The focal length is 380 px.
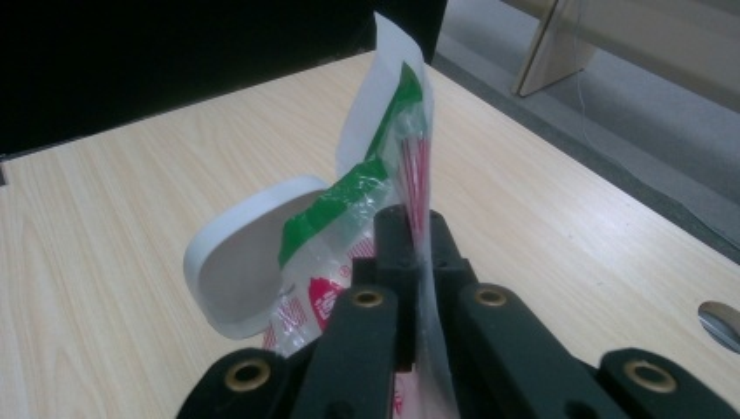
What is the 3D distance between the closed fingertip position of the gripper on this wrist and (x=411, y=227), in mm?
17

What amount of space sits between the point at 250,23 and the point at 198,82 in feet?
0.492

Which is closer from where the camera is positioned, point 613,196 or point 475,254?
point 475,254

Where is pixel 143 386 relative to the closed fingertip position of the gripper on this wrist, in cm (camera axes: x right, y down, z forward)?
(-16.5, 11.4, 14.9)

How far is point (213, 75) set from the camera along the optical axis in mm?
727

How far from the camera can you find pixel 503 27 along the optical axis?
2.259m

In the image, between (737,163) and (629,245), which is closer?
(629,245)

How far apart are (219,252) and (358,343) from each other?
3.66 inches

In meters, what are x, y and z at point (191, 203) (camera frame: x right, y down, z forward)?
(-0.172, -0.007, 0.367)

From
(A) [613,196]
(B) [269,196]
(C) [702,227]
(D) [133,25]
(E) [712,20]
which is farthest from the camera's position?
(C) [702,227]

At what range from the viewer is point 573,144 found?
1.619 meters

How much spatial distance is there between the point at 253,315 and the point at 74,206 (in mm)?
287

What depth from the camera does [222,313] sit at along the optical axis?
160 millimetres

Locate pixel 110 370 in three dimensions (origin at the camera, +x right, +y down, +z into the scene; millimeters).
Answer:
(-182, 113, 266)

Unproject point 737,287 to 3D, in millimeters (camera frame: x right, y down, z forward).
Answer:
(353, 73, 361)

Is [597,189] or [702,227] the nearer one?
[597,189]

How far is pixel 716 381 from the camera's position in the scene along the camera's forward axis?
301 millimetres

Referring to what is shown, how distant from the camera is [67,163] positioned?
0.386 metres

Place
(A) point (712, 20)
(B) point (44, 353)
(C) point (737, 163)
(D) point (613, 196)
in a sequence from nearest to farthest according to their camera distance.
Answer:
(B) point (44, 353) → (D) point (613, 196) → (A) point (712, 20) → (C) point (737, 163)

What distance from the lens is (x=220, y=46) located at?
70.0 cm

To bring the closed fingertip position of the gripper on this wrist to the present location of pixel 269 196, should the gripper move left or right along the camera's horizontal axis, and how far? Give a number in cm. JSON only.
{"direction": "left", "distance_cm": 4.7}

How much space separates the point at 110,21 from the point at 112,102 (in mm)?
128

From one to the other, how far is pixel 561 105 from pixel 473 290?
6.597 feet

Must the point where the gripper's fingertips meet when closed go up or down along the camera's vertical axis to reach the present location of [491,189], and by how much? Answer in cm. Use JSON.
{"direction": "up", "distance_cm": 3.2}

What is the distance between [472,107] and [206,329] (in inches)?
16.52

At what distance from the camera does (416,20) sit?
129.0 cm

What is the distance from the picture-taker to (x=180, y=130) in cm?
43.3
